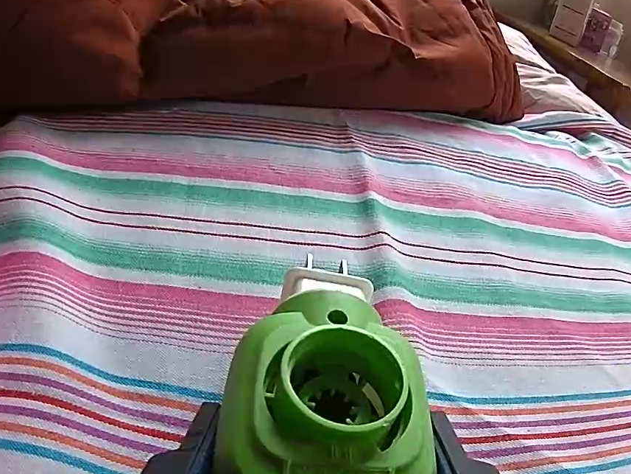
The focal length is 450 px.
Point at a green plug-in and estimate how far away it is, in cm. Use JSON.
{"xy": [323, 444], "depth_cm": 8.5}
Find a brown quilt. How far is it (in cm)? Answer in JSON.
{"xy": [368, 12], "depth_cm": 27.3}
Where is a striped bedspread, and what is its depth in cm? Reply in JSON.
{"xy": [593, 314], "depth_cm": 19.0}
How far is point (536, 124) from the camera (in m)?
0.370
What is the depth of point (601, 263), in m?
0.222
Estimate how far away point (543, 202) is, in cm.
25.2
